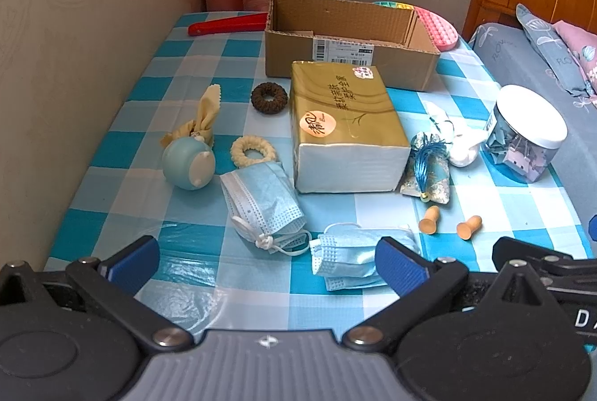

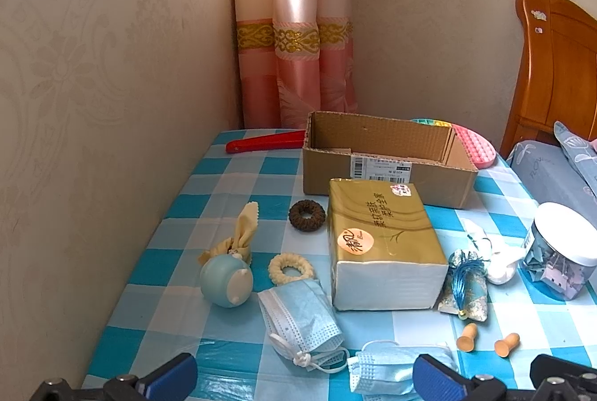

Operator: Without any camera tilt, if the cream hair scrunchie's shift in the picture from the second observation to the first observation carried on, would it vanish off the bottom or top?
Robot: Top.
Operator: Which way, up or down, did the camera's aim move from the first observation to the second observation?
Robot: Up.
